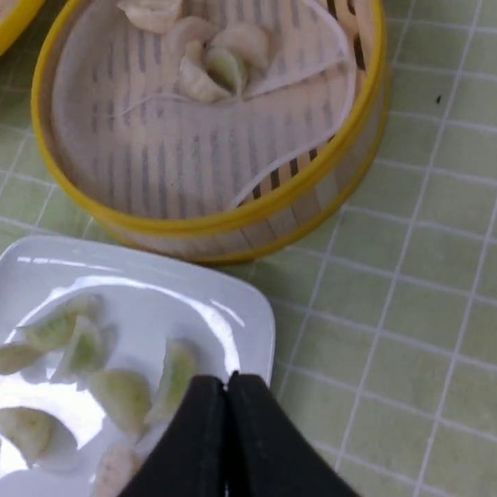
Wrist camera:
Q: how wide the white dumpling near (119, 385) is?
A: Roughly 1.4 inches
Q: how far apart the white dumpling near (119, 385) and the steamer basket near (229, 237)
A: Roughly 5.0 inches
